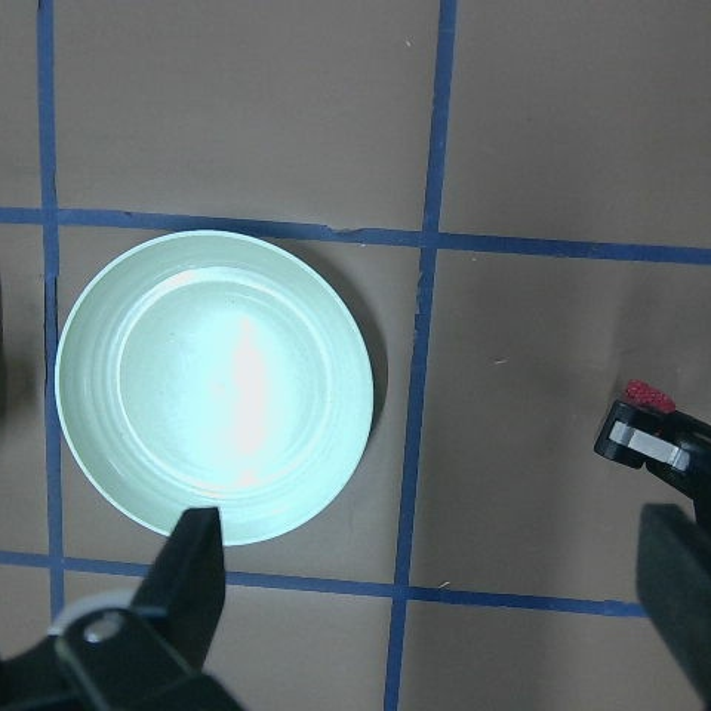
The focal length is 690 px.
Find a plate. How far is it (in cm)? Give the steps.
Location: (214, 385)
Opposite edges: (56, 360), (370, 411)
Size in pixels = √((370 − 56)² + (411 − 360)²) = 318 px
Physical size ≈ 19.5 cm
Depth = focal length × physical size / size in pixels = 690 × 19.5 / 318 = 42.3 cm
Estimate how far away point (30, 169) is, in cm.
42.7
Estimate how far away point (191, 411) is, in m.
0.444
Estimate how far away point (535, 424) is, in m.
0.443
